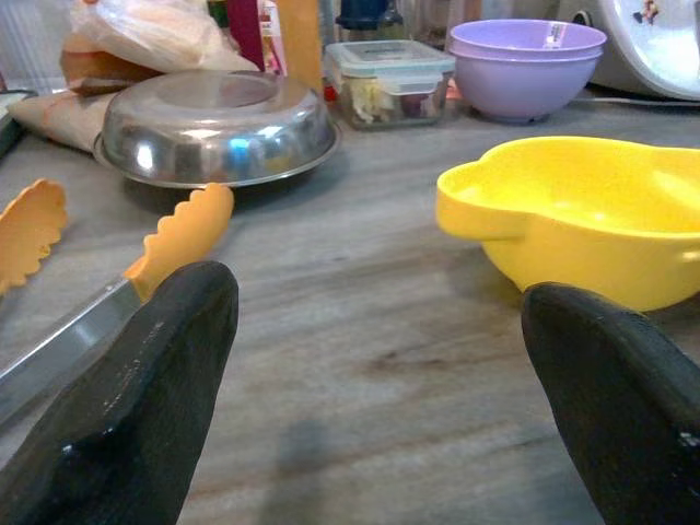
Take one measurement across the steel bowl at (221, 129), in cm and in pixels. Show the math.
True span ≈ 16.1 cm
Opposite edges: (103, 129), (337, 129)
Apparent span = 337 − 103 = 234 px
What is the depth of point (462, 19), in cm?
49.9
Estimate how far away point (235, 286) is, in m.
0.10
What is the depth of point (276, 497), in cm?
13.5
